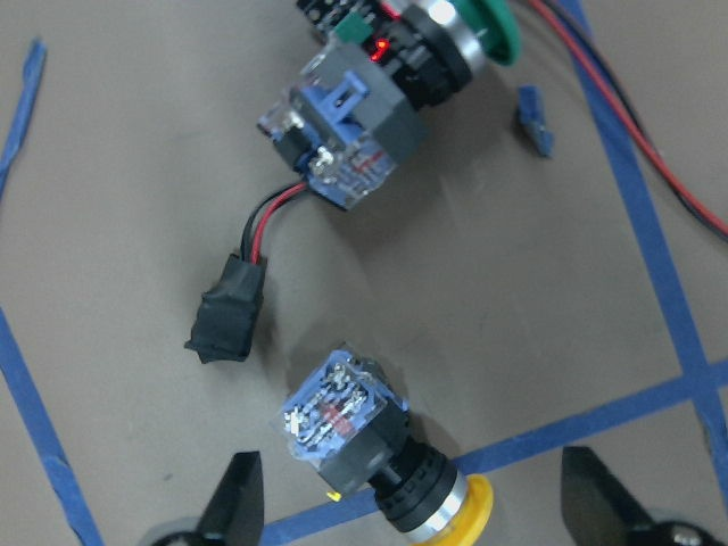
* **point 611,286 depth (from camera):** 0.197 m
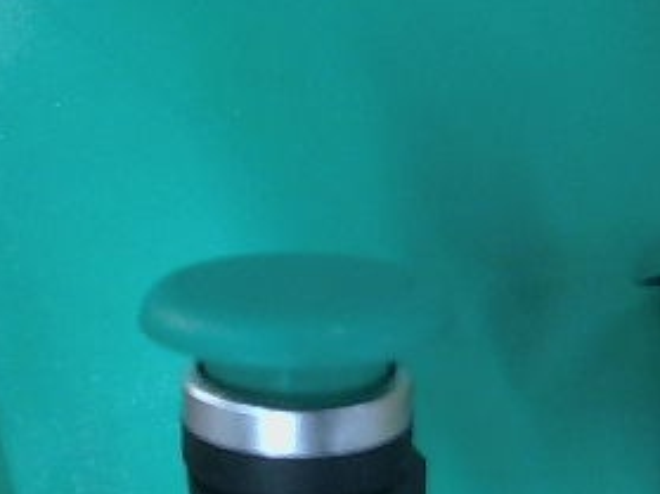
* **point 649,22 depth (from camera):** 0.231 m
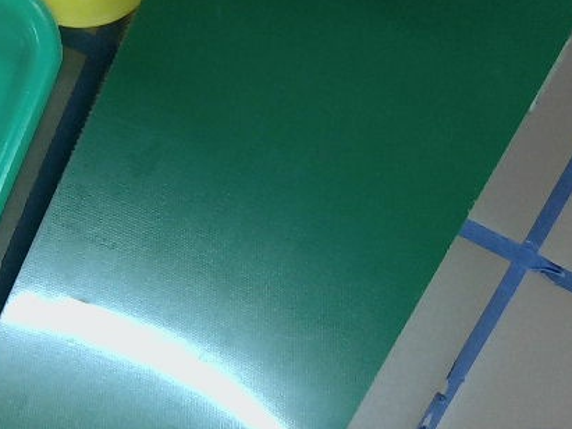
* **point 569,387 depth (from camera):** 0.368 m
